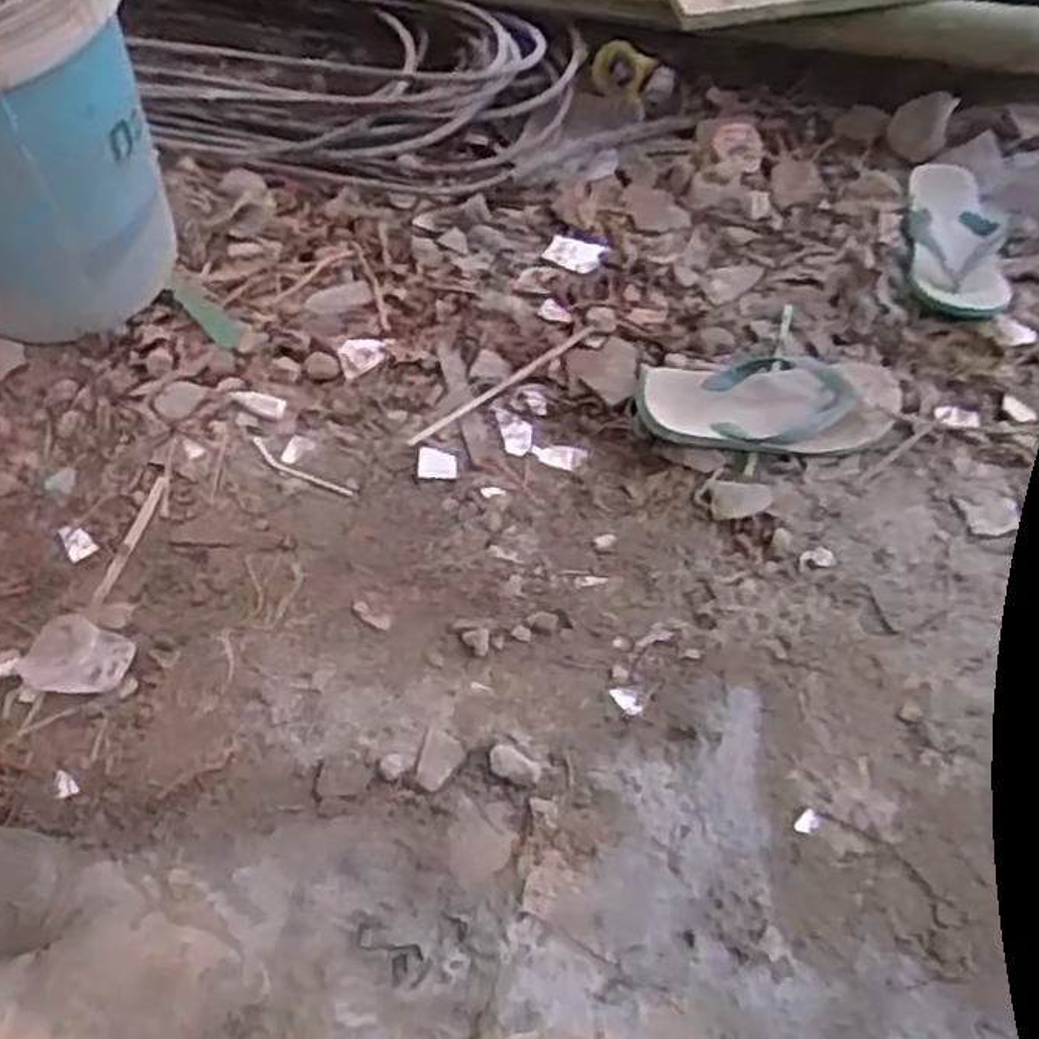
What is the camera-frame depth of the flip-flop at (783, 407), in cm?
102.2
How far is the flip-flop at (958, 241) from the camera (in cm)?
114.7
